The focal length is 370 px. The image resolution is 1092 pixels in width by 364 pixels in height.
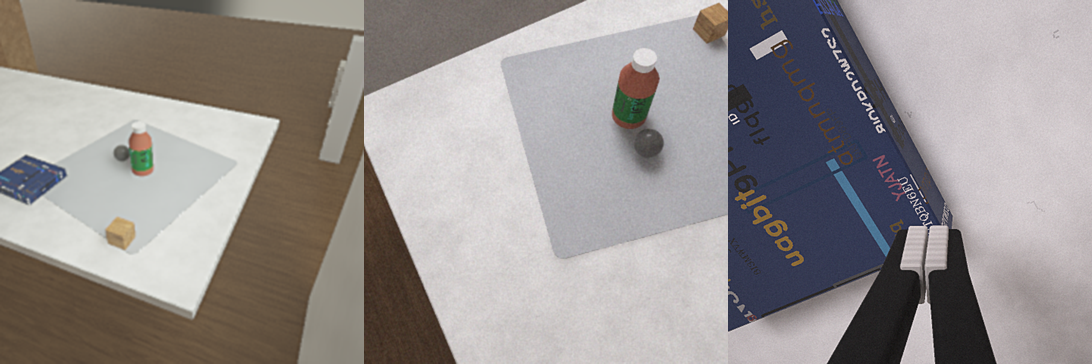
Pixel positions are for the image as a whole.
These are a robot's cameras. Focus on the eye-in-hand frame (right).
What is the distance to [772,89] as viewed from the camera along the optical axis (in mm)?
131

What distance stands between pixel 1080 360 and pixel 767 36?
21.1cm

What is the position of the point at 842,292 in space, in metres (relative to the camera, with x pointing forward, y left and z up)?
(0.194, 0.034, -0.057)

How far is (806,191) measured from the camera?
14.4 centimetres

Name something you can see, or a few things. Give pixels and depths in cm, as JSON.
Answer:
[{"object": "box", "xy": [767, 157], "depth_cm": 14.1}]

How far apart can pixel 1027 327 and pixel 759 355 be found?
0.150m

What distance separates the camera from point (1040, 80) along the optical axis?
0.462 feet

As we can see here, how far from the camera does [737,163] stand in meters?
0.144

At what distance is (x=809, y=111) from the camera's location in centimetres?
13.2

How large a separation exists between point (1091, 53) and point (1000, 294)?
0.120 m

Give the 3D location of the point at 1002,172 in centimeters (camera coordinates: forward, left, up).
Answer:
(15.7, -4.1, 0.4)

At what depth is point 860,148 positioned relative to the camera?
13.4 centimetres

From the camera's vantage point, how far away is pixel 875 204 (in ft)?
0.464

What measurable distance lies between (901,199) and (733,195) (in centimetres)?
6.4

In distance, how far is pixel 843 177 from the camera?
13.9 centimetres
